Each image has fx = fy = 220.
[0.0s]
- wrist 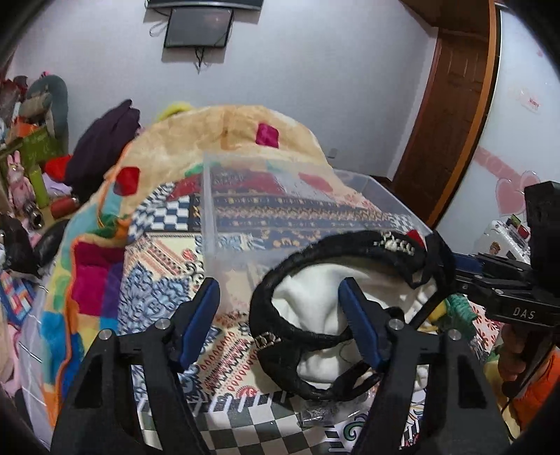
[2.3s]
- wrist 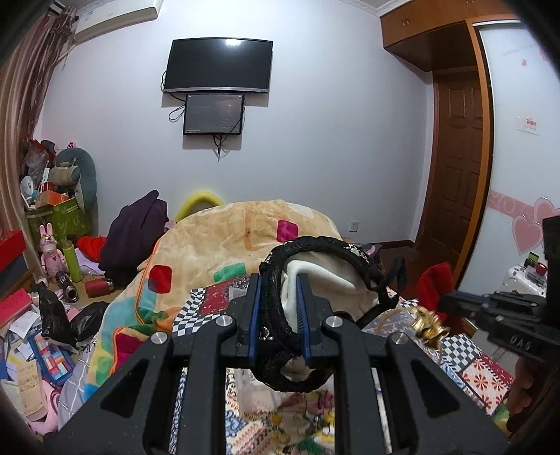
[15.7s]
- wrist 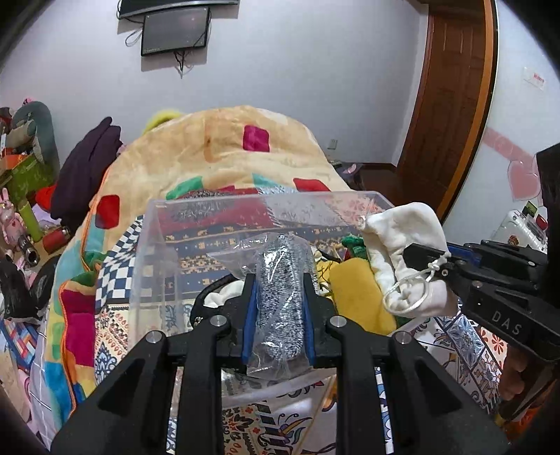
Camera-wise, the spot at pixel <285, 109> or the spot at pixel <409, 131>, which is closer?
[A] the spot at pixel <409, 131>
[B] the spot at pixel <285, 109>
[B] the spot at pixel <285, 109>
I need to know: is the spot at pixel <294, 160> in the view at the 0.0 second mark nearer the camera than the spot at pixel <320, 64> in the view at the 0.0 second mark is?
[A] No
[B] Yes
[B] Yes
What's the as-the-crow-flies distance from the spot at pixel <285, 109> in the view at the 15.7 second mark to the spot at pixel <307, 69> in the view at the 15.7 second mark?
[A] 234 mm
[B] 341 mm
[B] 341 mm
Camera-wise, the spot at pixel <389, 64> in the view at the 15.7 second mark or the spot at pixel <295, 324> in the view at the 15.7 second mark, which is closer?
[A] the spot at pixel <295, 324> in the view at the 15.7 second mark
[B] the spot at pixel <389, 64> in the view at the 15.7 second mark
[A] the spot at pixel <295, 324> in the view at the 15.7 second mark
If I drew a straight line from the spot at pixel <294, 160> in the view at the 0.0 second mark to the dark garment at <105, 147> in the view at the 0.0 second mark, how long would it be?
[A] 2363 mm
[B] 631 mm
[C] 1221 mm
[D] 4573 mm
[B] 631 mm
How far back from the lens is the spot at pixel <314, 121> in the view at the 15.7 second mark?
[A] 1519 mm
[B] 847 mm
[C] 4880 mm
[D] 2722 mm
[A] 1519 mm
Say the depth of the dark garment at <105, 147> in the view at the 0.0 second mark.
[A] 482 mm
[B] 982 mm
[A] 482 mm
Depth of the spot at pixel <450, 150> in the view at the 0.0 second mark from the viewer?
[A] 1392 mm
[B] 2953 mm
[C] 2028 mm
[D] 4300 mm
[A] 1392 mm
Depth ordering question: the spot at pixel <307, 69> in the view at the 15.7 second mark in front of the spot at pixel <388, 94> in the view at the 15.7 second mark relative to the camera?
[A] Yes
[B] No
[A] Yes
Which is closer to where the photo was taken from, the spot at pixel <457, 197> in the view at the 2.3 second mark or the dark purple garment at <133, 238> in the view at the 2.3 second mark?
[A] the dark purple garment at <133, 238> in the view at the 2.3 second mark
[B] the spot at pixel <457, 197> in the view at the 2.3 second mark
[A] the dark purple garment at <133, 238> in the view at the 2.3 second mark
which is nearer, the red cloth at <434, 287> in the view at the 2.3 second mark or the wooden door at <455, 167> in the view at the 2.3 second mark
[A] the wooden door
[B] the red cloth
[B] the red cloth
